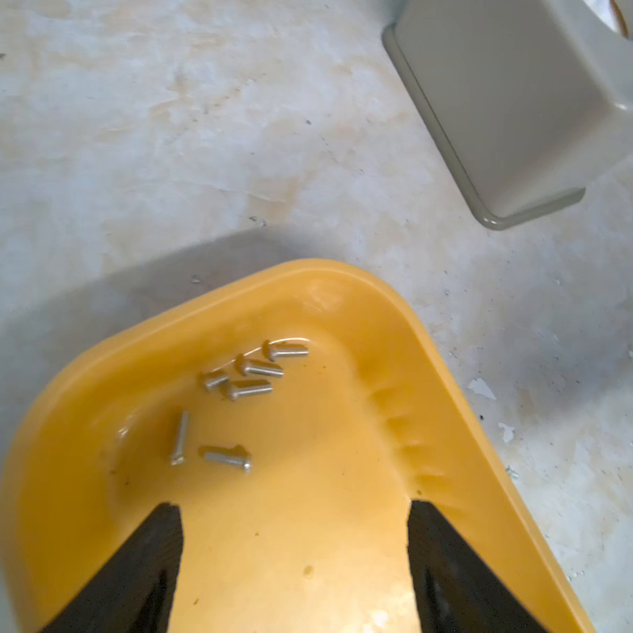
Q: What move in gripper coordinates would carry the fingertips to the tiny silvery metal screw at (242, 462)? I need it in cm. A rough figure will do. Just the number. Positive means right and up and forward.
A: (-3, -6, 7)
